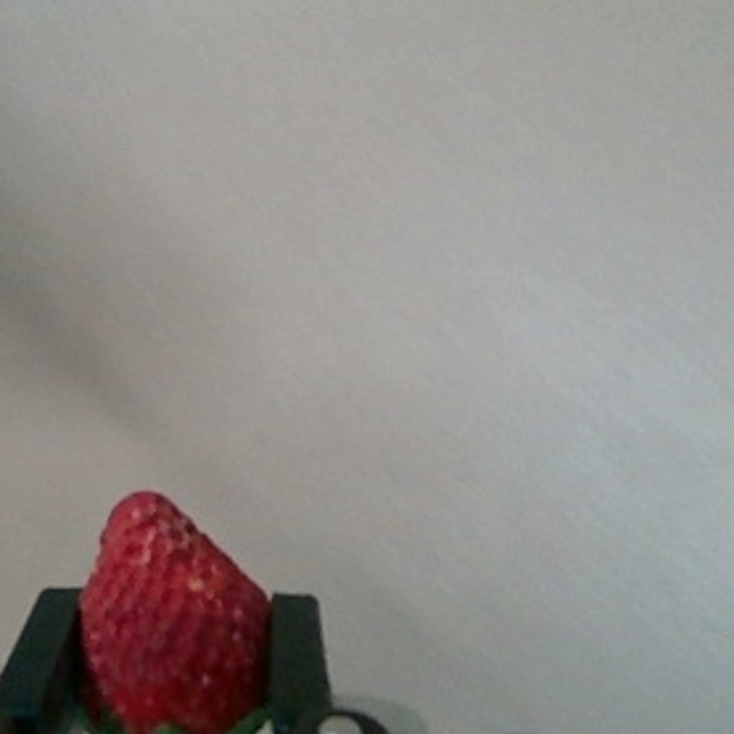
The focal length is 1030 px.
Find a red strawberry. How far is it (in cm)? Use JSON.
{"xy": [167, 600], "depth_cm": 14.1}
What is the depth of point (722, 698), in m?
0.256
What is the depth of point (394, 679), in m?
0.258
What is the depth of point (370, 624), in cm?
25.5
